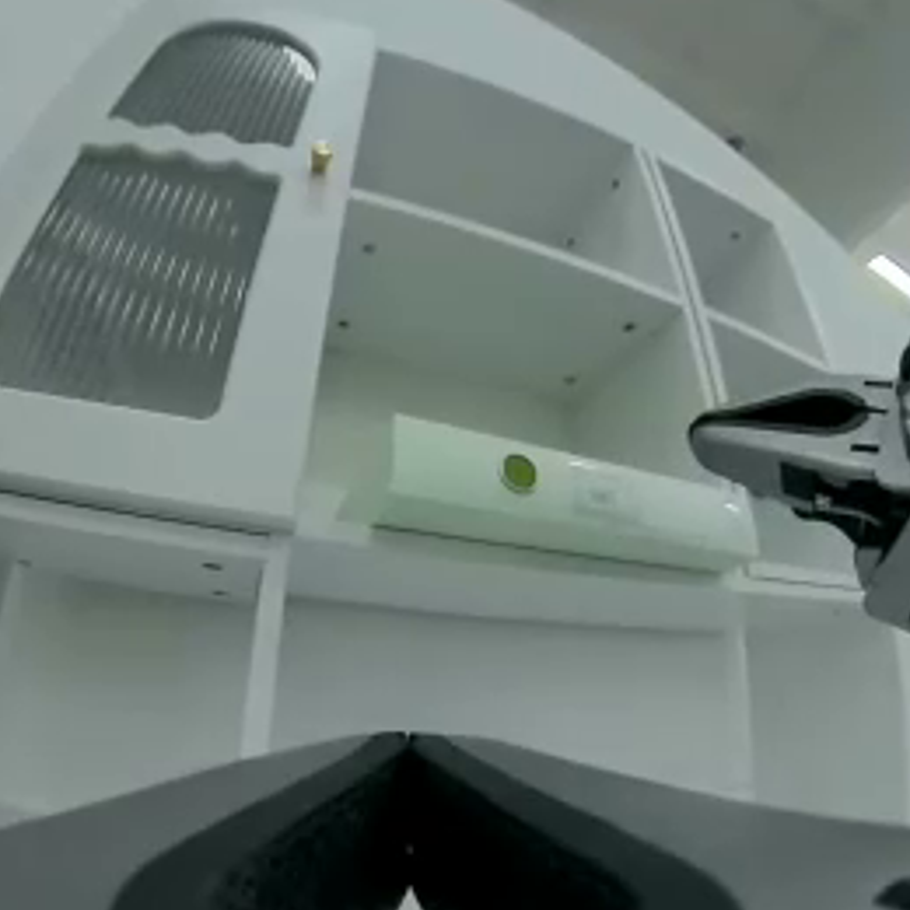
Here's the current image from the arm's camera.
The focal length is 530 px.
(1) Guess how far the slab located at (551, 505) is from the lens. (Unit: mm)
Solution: Somewhere near 343 mm.
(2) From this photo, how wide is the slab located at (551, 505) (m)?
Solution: Probably around 0.071 m.
